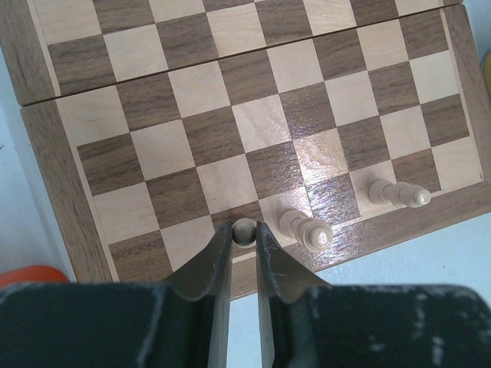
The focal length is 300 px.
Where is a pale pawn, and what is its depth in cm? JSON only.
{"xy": [244, 228], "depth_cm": 14.9}
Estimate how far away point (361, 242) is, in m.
0.194
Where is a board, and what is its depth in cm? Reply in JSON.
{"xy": [192, 146], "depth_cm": 17.8}
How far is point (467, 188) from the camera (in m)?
0.204
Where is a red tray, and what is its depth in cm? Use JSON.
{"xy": [27, 274], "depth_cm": 17.6}
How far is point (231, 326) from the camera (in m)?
0.208
